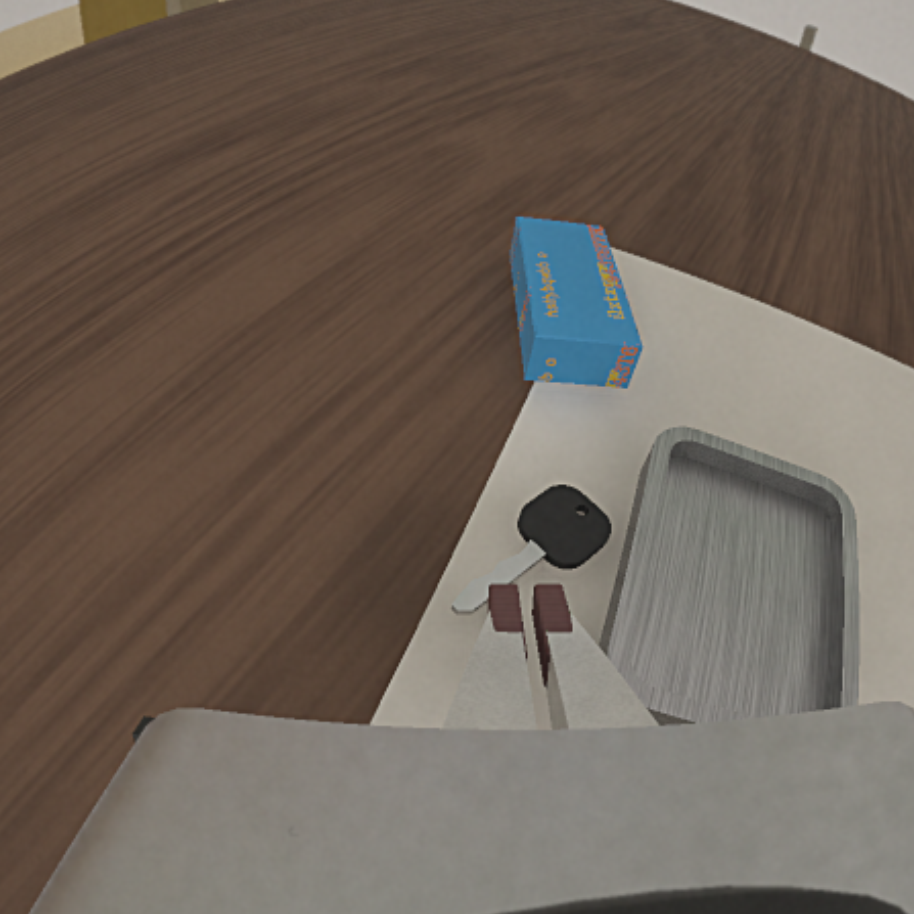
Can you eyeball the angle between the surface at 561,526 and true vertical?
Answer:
90°
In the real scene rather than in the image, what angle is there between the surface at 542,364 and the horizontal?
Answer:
90°
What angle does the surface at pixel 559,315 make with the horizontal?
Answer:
0°
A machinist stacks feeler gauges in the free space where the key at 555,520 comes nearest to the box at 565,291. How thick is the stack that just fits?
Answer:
48 millimeters
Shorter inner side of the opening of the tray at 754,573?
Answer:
63 millimeters
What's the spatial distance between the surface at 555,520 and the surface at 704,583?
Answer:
48 millimeters
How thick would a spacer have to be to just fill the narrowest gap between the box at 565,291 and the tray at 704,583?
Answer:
31 millimeters
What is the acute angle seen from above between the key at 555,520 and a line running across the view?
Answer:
41°
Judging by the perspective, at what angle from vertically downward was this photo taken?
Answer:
40°
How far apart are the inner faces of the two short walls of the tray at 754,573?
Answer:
86 millimeters
